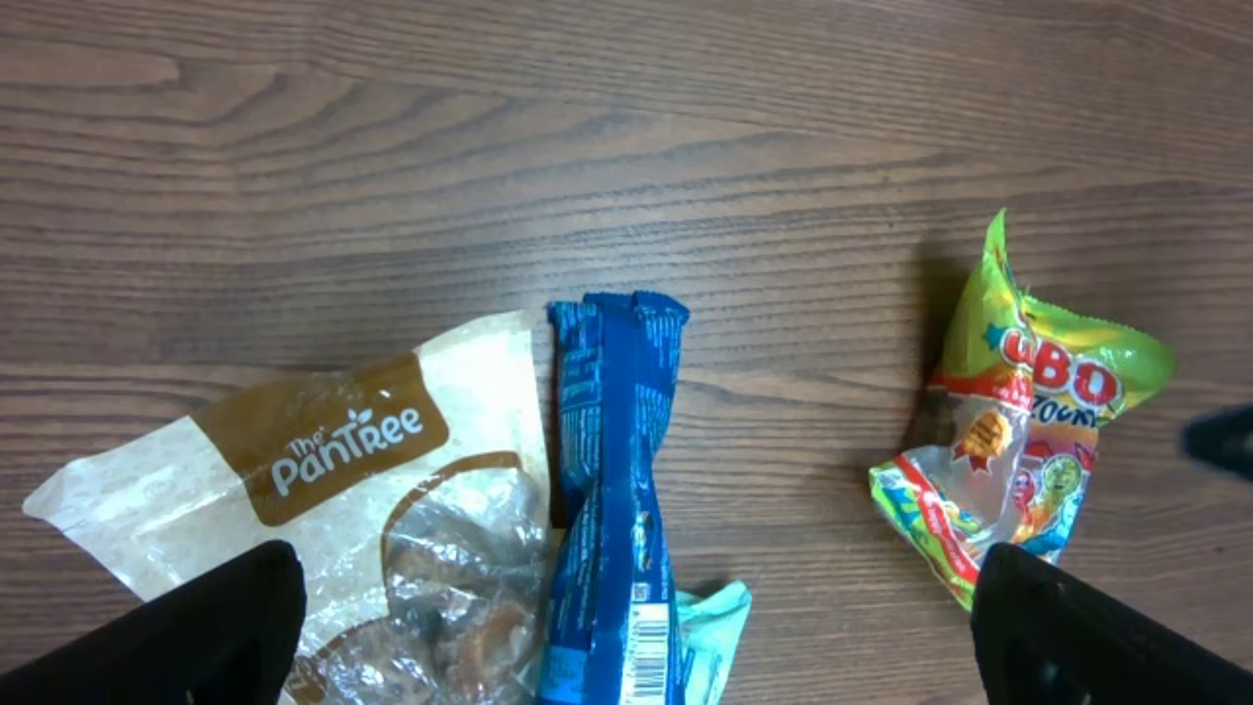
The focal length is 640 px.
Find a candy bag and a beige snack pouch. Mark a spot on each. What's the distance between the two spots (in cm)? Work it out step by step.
Candy bag: pixel (1046, 371), depth ≈ 29.7 cm
Beige snack pouch: pixel (372, 463), depth ≈ 22.8 cm
Gap in the image plane ≈ 29.0 cm
Depth gap = 29.7 − 22.8 = 6.9 cm
Distance = √(gap in the image plane² + depth gap²) = √(29.0² + 6.9²) = 29.8 cm
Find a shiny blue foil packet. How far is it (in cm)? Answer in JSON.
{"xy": [611, 655], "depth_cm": 22.2}
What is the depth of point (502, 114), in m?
0.285
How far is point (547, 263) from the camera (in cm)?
28.6
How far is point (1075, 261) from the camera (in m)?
0.356
